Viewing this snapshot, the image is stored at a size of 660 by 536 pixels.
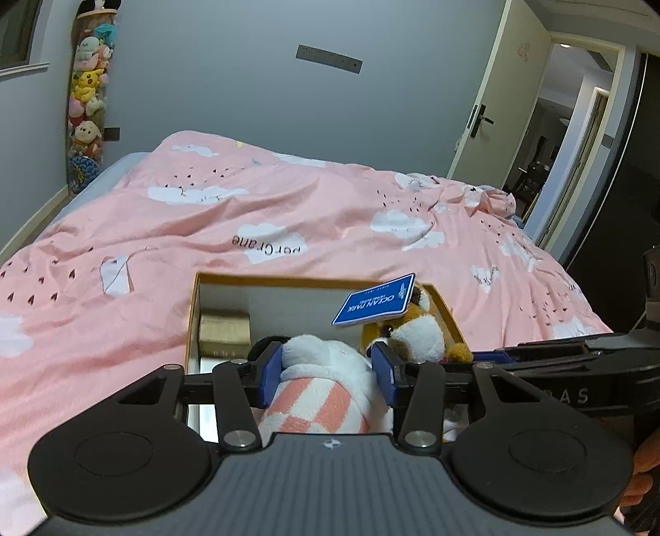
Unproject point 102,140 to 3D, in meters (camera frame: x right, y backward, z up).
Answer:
(-1.433, -1.402, 0.835)

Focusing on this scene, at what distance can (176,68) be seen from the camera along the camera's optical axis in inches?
52.74

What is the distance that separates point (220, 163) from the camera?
32.56 inches

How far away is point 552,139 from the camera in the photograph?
367.5 cm

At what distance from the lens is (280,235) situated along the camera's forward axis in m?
0.57

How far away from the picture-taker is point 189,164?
2.519ft

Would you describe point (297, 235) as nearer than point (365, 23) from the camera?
Yes

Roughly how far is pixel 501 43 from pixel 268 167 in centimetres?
187.8

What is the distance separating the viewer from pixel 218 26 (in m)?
1.26

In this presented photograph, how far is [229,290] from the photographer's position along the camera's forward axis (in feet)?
1.06

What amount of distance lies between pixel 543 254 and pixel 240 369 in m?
1.25

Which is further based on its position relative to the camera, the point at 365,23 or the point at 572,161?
the point at 572,161

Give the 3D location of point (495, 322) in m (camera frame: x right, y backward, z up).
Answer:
(0.318, -0.531, -0.095)

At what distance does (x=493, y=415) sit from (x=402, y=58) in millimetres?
2148

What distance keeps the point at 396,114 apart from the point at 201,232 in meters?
1.78

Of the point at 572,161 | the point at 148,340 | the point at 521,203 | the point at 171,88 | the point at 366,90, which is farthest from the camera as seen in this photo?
the point at 521,203

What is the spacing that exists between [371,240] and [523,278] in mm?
496

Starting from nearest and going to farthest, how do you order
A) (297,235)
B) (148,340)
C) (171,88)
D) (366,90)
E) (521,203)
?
(148,340) → (297,235) → (171,88) → (366,90) → (521,203)

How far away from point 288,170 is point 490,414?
71.6 centimetres

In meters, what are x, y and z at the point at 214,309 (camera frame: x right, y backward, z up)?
(-0.134, -0.336, -0.041)

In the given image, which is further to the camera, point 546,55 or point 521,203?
point 521,203

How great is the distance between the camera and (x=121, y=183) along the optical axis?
24.07 inches

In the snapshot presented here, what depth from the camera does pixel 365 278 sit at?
1.790 feet
